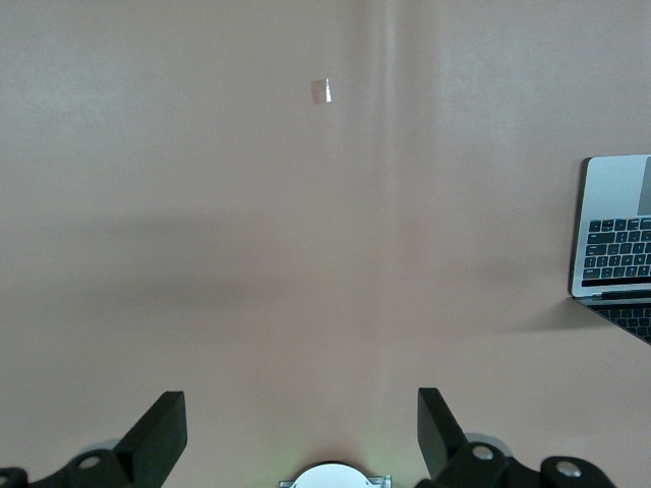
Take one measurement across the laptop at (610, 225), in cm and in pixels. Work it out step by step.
True span ≈ 23.1 cm
Edges: (610, 157), (610, 320)
Apparent span = 320 - 157 = 163 px
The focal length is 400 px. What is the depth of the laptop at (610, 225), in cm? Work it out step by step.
Depth = focal length × true span / apparent span = 400 × 23.1 / 163 = 56.7 cm
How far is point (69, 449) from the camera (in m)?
0.66
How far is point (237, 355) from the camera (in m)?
0.62
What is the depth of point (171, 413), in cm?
13.6
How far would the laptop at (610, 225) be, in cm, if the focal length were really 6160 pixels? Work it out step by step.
Depth = focal length × true span / apparent span = 6160 × 23.1 / 163 = 873.0 cm
